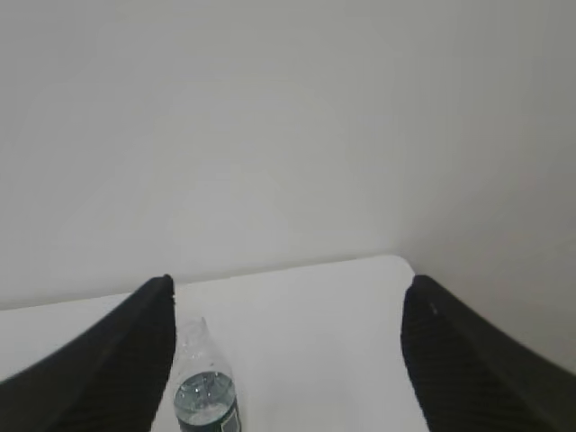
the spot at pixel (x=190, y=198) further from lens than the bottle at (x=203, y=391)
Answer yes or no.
Yes
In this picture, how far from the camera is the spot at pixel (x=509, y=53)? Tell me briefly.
54.4 cm.
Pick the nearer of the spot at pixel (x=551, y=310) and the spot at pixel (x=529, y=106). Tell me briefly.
Going with the spot at pixel (x=529, y=106).
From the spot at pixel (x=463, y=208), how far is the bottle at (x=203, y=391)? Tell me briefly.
Looks like 47.2 cm.
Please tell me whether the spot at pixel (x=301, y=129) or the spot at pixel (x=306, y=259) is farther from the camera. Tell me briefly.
Farther: the spot at pixel (x=306, y=259)
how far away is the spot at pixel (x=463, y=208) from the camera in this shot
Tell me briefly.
Depth: 67.8 cm.
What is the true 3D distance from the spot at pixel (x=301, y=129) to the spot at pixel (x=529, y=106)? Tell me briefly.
Close to 30.2 cm.
